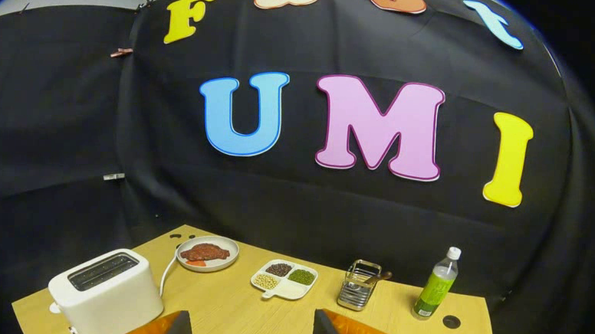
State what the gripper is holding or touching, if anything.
The gripper doesn't appear to be holding or touching anything.
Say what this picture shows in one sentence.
The picture shows a gripper's view of a wooden table with a toaster, food-like items, a metal container and a bottle, in front of a black backdrop with colourful letters.
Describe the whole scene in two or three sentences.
A light wooden table stands in front of a black cloth backdrop decorated with large colourful letters, including a blue U, a pinkish-purple M and a yellow I. On the table are a white toaster, a plate with a brown meat-like item, a white divided dish with small contents, a metal container and a bottle with a green label. Two dark and orange gripper tips show at the bottom edge.
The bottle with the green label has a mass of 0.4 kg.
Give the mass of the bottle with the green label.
The bottle with the green label has a mass of 0.4 kg.
am i right that the metal holder at pixel (360,285) is further from camera than pixel (104,118)
No.
Which is nearer to us in this shot, pixel (394,231) or the green bottle at pixel (436,283)? Use a full sentence.
Pixel (394,231) and the green bottle at pixel (436,283) differ in depth, and the closer of them is the green bottle at pixel (436,283).
Please estimate how far the metal holder at pixel (360,285) lies from pixel (104,118). Use a full sentence.
The distance separating the metal holder at pixel (360,285) and pixel (104,118) is roughly 121.0 centimeters.
I need to know which is nearer the camera, pixel (379,119) or the white toaster at pixel (106,295). Use a full sentence.
Of the two, pixel (379,119) and the white toaster at pixel (106,295), the one nearest the camera is the white toaster at pixel (106,295).
